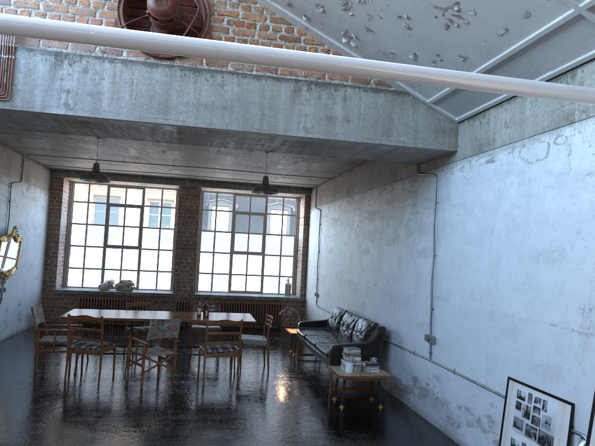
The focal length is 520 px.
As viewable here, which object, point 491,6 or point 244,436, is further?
point 244,436

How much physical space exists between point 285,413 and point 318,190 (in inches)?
304

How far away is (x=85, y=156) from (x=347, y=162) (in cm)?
555

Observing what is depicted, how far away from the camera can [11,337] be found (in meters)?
10.9

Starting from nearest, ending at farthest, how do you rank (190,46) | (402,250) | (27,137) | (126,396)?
(190,46) < (126,396) < (402,250) < (27,137)

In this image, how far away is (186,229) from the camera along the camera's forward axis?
13.8m

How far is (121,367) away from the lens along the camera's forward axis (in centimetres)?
871

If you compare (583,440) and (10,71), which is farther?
(10,71)

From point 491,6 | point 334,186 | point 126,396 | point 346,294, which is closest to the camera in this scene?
point 491,6

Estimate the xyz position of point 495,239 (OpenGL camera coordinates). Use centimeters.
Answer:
(207, -17, -540)

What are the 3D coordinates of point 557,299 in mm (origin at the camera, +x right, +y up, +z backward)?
(2235, -662, -4428)

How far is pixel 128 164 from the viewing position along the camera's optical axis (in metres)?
11.7

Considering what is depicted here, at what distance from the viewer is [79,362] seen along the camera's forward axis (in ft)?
29.2

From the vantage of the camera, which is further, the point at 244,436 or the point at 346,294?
the point at 346,294

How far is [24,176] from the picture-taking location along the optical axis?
36.8 feet

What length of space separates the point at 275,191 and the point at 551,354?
5760mm

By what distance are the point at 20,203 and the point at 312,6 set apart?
27.6ft

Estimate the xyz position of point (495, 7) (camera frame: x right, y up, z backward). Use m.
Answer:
(1.62, 1.76, -4.21)

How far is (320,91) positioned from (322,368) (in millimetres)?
5371

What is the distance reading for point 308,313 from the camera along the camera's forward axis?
1381cm

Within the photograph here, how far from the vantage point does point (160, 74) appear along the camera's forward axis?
5.66m

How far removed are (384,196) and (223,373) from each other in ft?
13.2

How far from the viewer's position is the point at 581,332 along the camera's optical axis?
413cm
